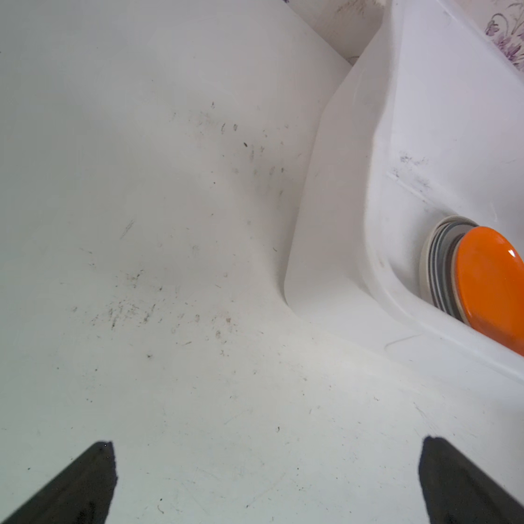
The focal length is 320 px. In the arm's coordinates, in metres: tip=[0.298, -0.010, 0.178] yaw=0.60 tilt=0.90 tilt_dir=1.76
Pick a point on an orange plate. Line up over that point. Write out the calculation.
Orange plate: at (497, 296)
Spot straight below the gripper: (171, 419)
Gap right in the picture: about 0.368 m
Gap up in the picture: about 0.122 m
Picture right, in the arm's axes = (cos(yaw), sin(yaw)) = (cos(0.60), sin(0.60)) = (0.825, 0.565)
Picture up, in the arm's axes = (-sin(yaw), cos(yaw)) = (-0.565, 0.825)
Move = gap right * picture right + gap up * picture up = 0.368 * (0.825, 0.565) + 0.122 * (-0.565, 0.825) = (0.235, 0.309) m
New position = tip + move = (0.298, -0.010) + (0.235, 0.309) = (0.533, 0.299) m
Length of the move = sqrt(0.235^2 + 0.309^2) = 0.388 m
Lined up already (within 0.02 m)? 0.388 >= 0.02, so no
